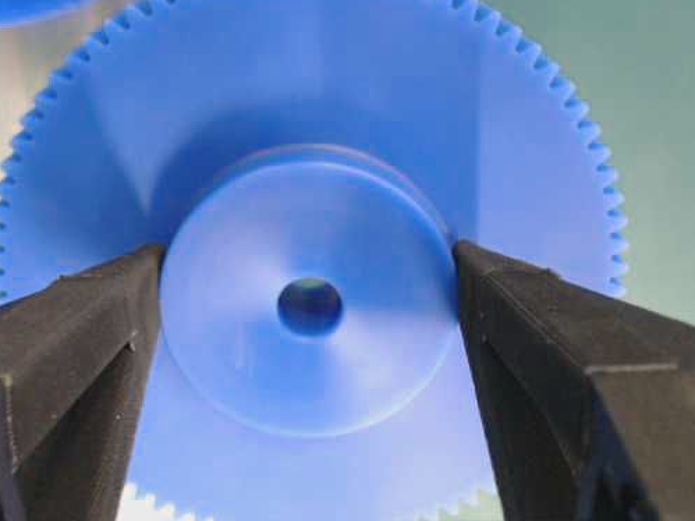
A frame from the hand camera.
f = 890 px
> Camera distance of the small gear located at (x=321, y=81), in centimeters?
16.5 centimeters
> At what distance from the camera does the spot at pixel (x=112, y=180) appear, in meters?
0.170 meters
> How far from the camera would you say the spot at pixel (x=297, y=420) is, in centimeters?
17.4 centimeters
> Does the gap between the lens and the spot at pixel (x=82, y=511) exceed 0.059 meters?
yes
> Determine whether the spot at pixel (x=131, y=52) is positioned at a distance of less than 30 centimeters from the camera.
yes
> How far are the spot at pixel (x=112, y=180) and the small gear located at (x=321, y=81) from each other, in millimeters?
45 millimeters
